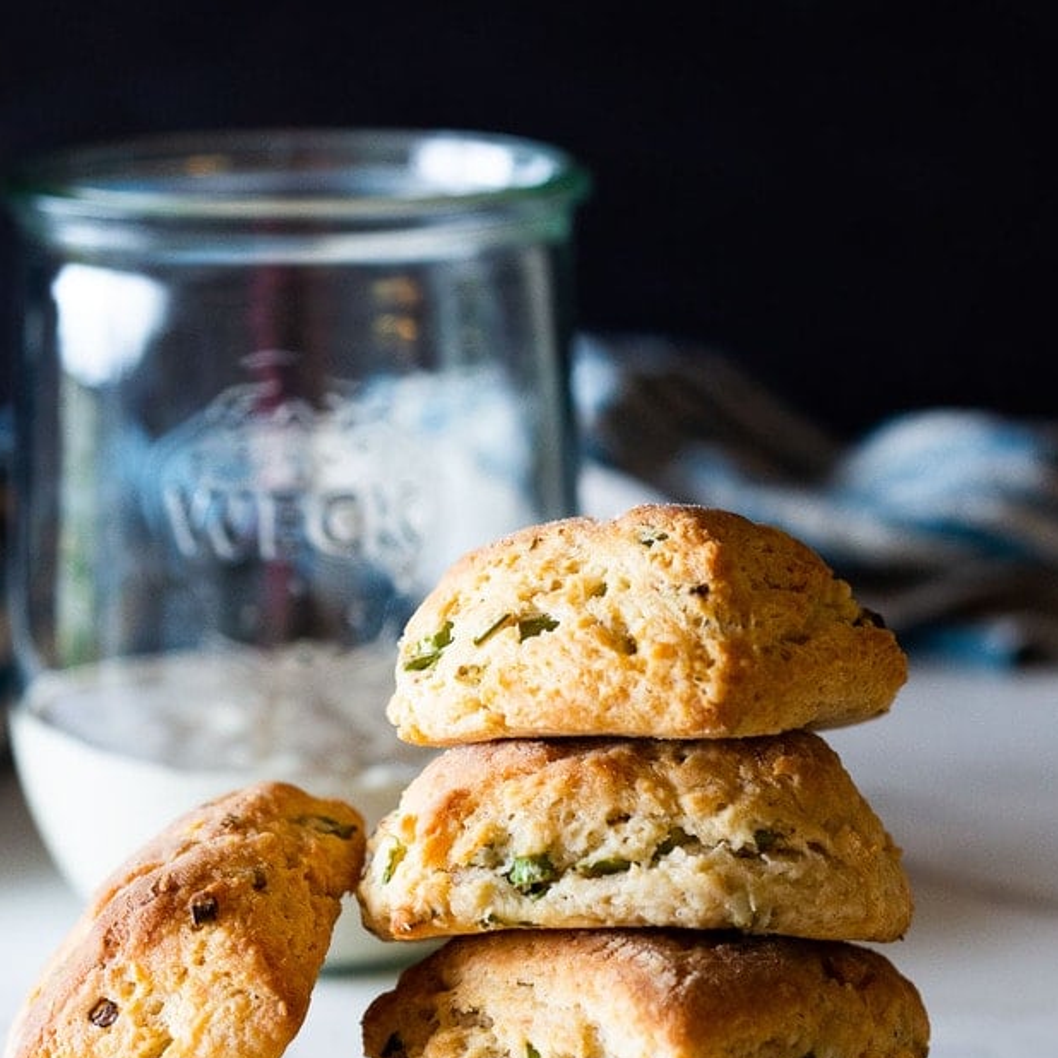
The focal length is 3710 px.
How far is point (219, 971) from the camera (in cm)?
52.1
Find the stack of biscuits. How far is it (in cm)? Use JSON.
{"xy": [651, 978], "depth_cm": 50.7}
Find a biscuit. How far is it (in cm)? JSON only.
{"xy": [629, 1057], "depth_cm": 50.3}
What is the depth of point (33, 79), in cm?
91.3
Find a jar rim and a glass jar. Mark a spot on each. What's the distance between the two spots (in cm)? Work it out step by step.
Jar rim: at (297, 180), depth ≈ 71.3 cm
Glass jar: at (266, 454), depth ≈ 67.3 cm
Gap across the image ≈ 5.7 cm
Depth gap = 71.3 - 67.3 = 4.0 cm
Distance = √(gap across the image² + depth gap²) = √(5.7² + 4.0²) = 7.0 cm
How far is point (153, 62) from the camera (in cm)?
90.9
